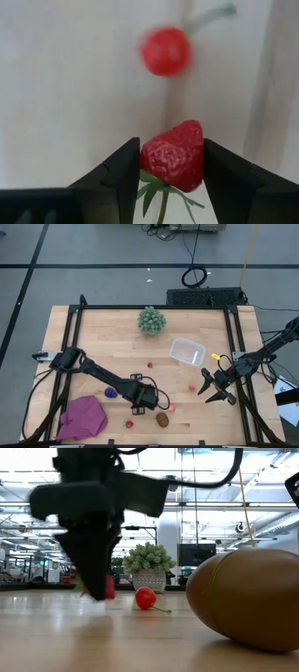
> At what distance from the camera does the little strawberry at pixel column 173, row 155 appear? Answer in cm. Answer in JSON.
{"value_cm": 8.6}
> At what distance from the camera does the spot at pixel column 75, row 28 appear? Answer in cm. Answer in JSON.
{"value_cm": 11.9}
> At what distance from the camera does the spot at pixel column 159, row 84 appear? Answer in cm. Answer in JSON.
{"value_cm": 11.7}
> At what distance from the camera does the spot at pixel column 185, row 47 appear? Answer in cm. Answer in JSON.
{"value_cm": 9.6}
